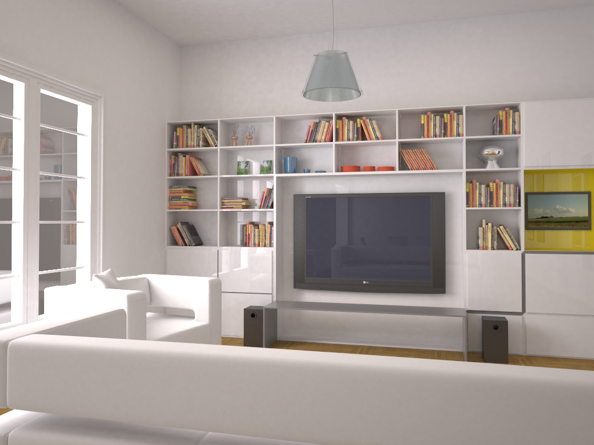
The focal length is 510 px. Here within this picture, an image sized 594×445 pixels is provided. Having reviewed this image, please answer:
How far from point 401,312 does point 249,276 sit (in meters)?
1.76

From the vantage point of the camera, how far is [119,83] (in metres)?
5.16

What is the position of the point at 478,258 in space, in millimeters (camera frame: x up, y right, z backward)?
(-461, 1806, -5108)

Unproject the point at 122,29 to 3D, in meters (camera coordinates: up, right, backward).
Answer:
(1.85, -1.77, -5.21)

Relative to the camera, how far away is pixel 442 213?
5.42 metres

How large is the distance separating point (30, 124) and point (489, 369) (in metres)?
3.81

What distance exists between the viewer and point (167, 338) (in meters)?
3.62

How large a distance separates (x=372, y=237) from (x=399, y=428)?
410cm

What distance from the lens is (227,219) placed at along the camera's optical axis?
610 centimetres

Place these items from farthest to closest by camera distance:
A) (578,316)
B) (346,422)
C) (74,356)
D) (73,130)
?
(578,316), (73,130), (74,356), (346,422)

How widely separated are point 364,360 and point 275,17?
15.4 feet

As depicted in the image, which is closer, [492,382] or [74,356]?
[492,382]

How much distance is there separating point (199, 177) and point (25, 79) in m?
2.28

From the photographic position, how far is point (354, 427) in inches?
62.7

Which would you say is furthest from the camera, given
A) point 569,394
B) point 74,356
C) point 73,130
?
point 73,130

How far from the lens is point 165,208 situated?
6033 millimetres

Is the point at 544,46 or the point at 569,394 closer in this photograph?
the point at 569,394

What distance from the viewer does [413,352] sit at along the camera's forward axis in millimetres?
5112

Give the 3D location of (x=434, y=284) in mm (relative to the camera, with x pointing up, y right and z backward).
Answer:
(-765, 1447, -5426)

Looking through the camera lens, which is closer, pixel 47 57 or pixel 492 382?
pixel 492 382

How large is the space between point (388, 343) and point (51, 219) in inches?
136

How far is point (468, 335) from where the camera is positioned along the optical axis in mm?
5122

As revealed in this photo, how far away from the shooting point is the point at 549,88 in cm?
533
